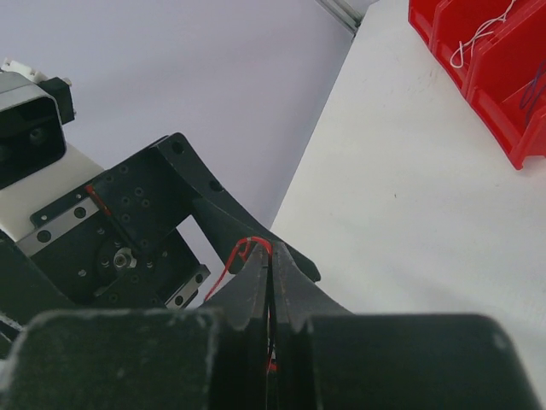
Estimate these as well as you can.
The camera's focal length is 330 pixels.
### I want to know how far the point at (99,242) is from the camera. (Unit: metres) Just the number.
0.179

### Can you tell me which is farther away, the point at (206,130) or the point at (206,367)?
point at (206,130)

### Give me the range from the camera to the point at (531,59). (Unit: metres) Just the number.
0.356

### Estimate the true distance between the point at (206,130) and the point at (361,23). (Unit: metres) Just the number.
0.430

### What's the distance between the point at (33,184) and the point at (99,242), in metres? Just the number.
0.042

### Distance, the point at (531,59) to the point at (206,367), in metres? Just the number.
0.466

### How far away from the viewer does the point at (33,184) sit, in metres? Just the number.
0.164

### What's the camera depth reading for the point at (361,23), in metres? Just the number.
0.752

